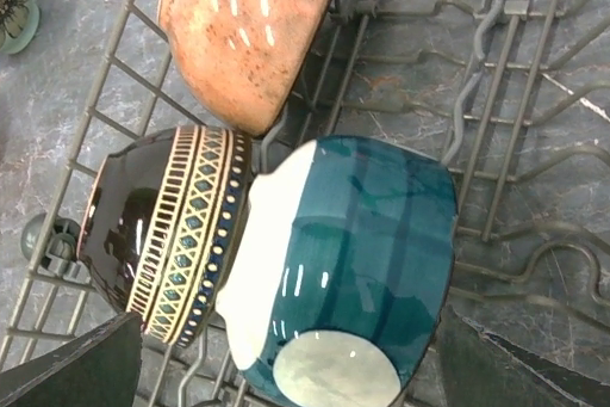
> Say the depth of the rack at <582, 235>. Tell me briefly.
It's about 226 mm away.
> Which is more near to the fingers, the teal bowl at <329, 298> or the brown bowl at <238, 20>? Tell me briefly.
Looks like the teal bowl.
> The rack at <582, 235> sideways from the fingers: how far? Tell me briefly.
128 mm right to line up with the rack at <582, 235>.
